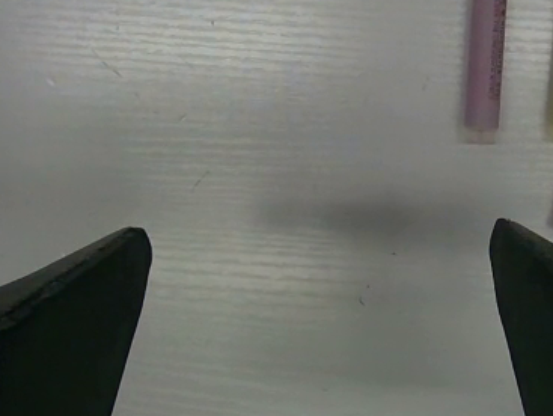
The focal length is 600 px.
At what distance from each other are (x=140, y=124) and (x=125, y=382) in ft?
0.332

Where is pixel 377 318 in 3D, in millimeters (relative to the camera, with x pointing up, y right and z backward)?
(-40, 37, -217)

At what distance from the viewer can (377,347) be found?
0.219 metres

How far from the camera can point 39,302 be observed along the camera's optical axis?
102 mm

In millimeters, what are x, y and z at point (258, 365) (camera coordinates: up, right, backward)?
(-59, -6, -231)

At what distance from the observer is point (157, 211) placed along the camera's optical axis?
227 mm

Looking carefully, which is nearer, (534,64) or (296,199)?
(534,64)

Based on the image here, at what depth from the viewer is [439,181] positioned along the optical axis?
0.202 meters

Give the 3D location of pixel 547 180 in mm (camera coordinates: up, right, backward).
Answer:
(9, 92, -194)

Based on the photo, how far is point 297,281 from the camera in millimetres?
221

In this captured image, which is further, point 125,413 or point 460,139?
point 125,413

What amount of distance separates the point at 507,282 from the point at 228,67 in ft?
0.403

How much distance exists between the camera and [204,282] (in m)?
0.229

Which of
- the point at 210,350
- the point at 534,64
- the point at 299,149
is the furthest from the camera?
the point at 210,350

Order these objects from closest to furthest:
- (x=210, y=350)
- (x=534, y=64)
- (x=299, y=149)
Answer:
(x=534, y=64) < (x=299, y=149) < (x=210, y=350)

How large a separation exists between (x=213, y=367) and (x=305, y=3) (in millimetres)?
139

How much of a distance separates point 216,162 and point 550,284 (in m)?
0.137

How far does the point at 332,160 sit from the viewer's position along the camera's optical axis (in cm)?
20.9

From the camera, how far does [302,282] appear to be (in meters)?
0.220

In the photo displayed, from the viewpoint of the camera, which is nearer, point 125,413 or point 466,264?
point 466,264

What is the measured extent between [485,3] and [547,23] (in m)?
0.023

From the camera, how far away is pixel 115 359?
0.134 meters

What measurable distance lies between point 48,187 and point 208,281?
2.76 inches
